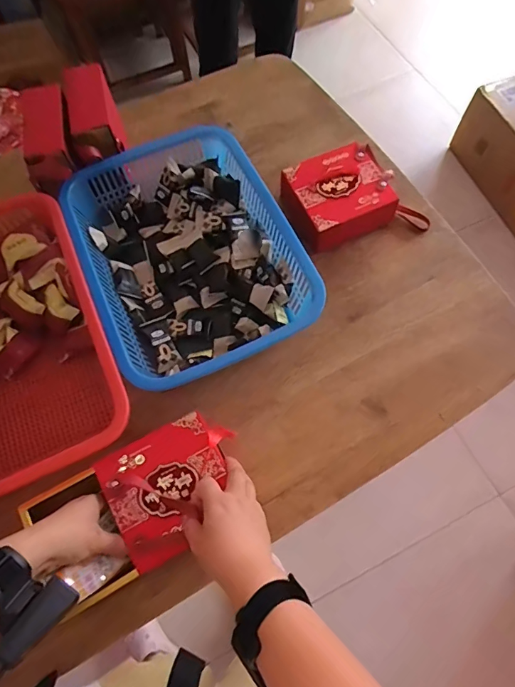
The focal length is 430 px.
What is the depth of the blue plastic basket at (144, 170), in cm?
61.5
